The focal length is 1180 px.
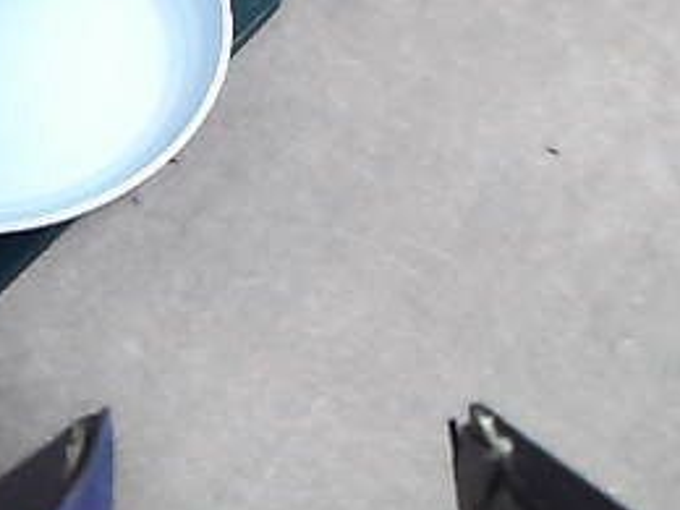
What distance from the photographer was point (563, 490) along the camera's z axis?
10.9cm

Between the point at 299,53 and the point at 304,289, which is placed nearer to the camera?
the point at 304,289

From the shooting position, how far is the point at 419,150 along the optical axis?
50.7cm

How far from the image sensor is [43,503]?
0.105 m

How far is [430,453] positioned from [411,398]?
0.072ft

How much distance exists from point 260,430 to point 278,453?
11 mm

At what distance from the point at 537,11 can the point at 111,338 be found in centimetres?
25.5

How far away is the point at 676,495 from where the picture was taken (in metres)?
0.450

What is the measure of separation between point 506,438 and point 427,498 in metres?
0.320

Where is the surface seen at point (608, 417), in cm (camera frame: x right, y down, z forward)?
(10.2, 6.2, 46.2)

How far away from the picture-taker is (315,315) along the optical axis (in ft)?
1.513

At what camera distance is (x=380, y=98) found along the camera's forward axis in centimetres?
51.7

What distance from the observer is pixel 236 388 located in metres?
0.442

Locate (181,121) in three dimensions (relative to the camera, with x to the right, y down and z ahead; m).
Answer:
(-0.064, -0.054, 0.476)

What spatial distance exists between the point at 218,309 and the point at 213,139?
0.260ft

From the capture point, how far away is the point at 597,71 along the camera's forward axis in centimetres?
54.2

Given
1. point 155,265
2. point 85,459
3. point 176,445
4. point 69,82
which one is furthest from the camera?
point 69,82

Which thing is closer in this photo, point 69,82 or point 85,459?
point 85,459

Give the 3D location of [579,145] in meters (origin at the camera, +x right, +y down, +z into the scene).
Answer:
(0.104, -0.048, 0.521)

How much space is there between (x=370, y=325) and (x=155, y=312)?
0.272 ft

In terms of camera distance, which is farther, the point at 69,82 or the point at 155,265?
the point at 69,82

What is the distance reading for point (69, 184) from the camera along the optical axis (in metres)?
0.467

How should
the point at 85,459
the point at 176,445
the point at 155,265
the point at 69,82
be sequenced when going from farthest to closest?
the point at 69,82
the point at 155,265
the point at 176,445
the point at 85,459
